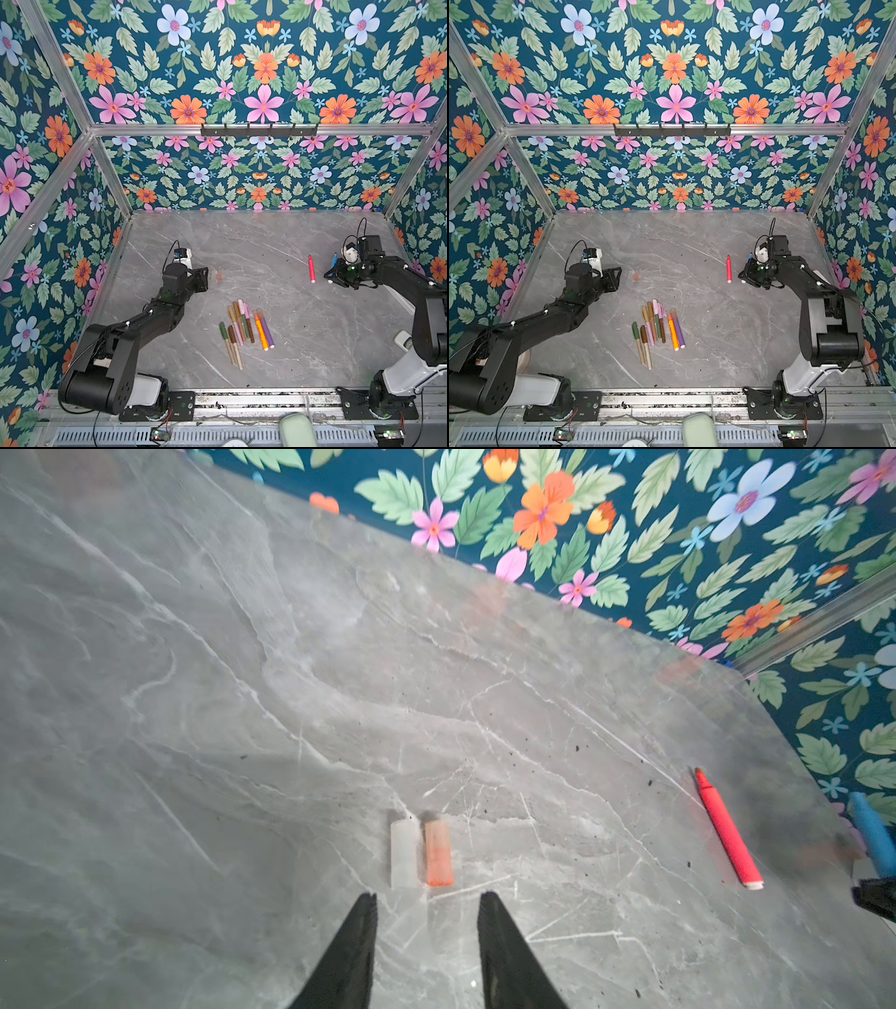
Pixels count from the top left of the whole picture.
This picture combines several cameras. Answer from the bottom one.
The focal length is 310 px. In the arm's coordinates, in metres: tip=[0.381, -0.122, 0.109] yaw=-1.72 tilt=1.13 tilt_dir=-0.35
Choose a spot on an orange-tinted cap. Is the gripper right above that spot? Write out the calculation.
Orange-tinted cap: pixel (439, 854)
Where the gripper would land: (357, 940)
Error right in the image ≈ 0.042 m
Error up in the image ≈ 0.042 m
Image right, in the arm's axes = (cos(yaw), sin(yaw)) = (cos(-1.72), sin(-1.72)) = (-0.149, -0.989)
Image up, in the arm's axes = (-sin(yaw), cos(yaw)) = (0.989, -0.149)
Move = error right × image right + error up × image up = 0.042 × (-0.149, -0.989) + 0.042 × (0.989, -0.149) = (0.035, -0.048) m
Target = tip + move = (0.381, -0.122) + (0.035, -0.048) = (0.416, -0.170) m
Distance to move = √(0.035² + (-0.048)²) = 0.059 m
Lined up (within 0.02 m)? 0.059 ≥ 0.02, so no
